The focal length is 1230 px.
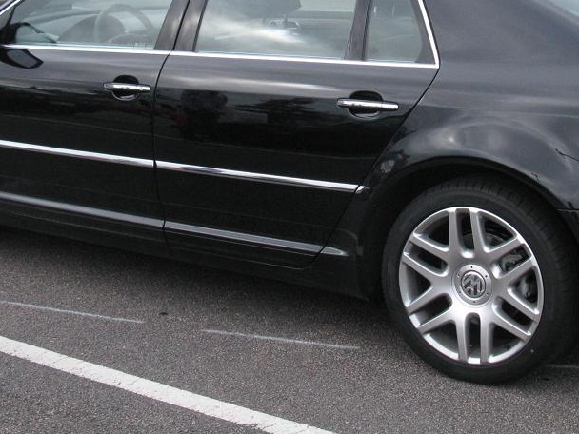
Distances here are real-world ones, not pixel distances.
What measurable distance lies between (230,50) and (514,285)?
1467 mm

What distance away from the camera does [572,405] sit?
4.21 metres

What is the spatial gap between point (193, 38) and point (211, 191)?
2.04ft

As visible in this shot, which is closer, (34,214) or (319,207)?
(319,207)

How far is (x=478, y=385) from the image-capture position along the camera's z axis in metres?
4.38

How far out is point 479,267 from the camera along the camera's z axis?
4.26 metres

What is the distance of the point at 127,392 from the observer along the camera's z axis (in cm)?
441

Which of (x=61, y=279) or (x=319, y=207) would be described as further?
(x=61, y=279)

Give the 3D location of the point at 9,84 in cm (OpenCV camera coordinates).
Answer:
(-122, -58, 542)

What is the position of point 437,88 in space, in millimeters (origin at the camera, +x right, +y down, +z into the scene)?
(521, -450, 4287)

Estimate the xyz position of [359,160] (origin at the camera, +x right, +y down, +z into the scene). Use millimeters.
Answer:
(253, -205, 4435)

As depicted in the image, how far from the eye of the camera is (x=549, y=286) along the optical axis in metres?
4.11

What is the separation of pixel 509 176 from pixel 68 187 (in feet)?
6.72

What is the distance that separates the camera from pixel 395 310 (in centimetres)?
449

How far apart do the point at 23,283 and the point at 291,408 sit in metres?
1.83

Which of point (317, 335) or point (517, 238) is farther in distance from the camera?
point (317, 335)

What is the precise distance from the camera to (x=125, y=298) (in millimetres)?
5368

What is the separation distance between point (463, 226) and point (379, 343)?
76 centimetres

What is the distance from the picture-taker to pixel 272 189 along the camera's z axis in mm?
4677

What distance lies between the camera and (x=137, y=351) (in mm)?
4776

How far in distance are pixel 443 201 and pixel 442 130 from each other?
0.25m
